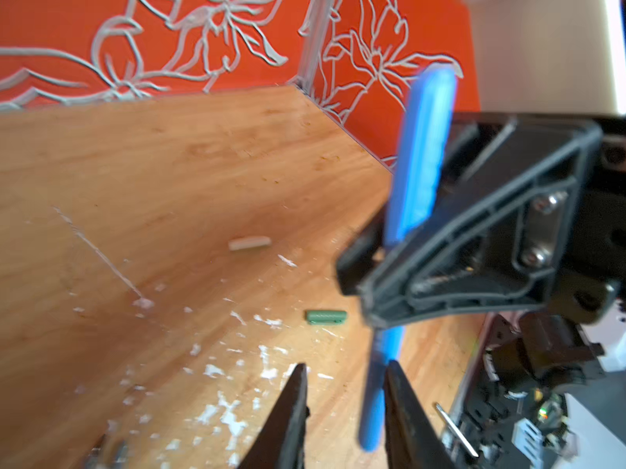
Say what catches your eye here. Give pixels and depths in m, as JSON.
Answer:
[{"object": "tan cap", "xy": [249, 243], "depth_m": 0.398}, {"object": "blue pen", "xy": [373, 401], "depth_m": 0.106}, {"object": "blue cap", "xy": [422, 154], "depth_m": 0.070}]

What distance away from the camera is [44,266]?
323 millimetres

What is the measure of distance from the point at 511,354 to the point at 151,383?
441mm

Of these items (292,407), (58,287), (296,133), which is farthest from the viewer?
(296,133)

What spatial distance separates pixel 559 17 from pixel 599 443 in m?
0.58

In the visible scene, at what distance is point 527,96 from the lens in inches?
3.51

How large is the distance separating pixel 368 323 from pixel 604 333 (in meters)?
0.37

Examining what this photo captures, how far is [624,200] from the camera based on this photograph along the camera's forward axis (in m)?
0.07

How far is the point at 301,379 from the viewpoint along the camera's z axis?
8.7 cm

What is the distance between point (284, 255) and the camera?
41.4 centimetres

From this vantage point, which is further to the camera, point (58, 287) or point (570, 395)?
point (570, 395)

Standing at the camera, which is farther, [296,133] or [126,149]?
[296,133]

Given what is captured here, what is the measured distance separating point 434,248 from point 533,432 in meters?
0.47

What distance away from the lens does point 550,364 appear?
28.4 cm

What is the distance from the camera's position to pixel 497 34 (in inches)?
3.41

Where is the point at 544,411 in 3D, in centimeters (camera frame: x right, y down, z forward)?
(35.1, 25.2, 37.1)

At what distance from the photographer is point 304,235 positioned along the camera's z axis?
44.6cm

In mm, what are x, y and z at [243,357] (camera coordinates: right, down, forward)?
(-77, 131, 318)
